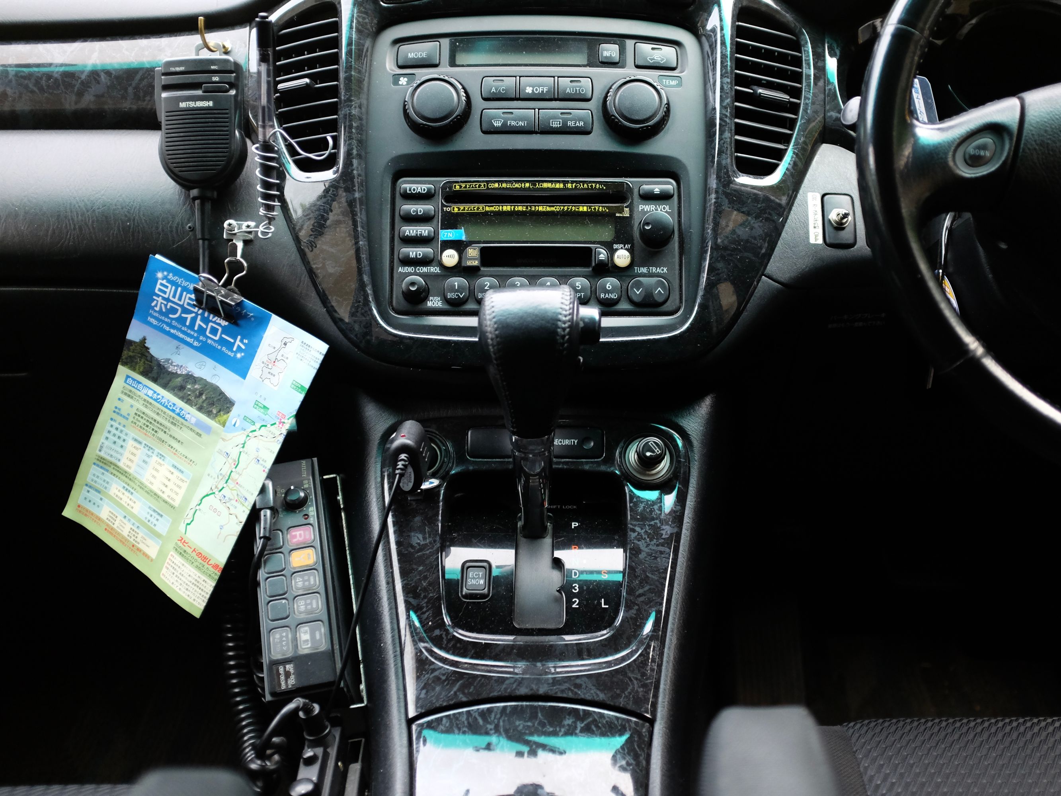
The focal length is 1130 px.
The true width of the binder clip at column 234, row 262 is 26 millimetres.
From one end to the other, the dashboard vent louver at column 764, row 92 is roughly 113 millimetres.
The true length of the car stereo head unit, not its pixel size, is 197 millimetres.
